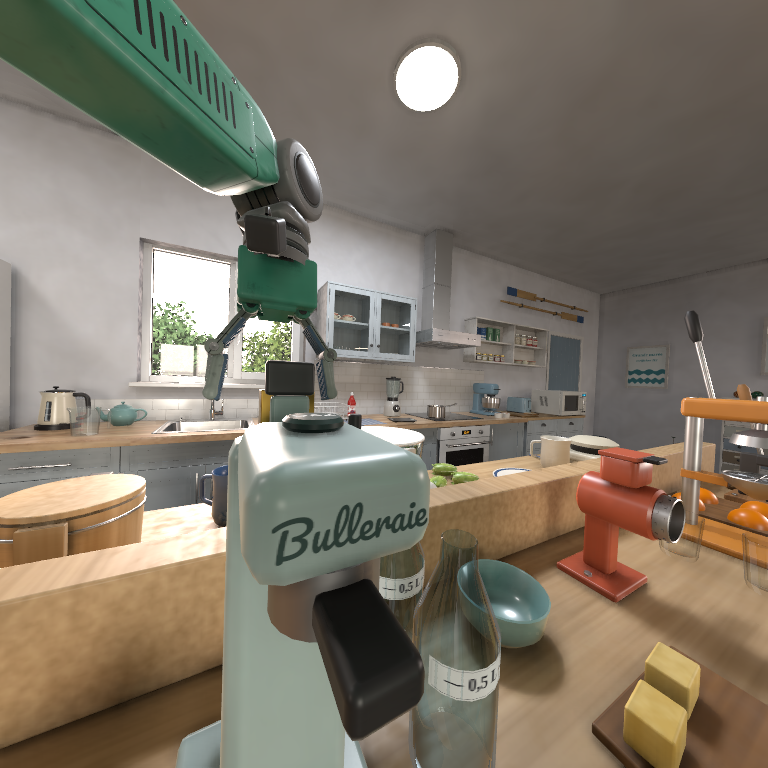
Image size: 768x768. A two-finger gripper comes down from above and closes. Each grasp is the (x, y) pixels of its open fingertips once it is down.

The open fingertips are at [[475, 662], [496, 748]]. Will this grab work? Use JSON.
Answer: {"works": true}

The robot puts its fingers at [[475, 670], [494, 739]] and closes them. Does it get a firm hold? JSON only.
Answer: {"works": true}

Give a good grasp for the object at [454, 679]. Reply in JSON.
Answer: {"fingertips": [[420, 700], [512, 696]]}

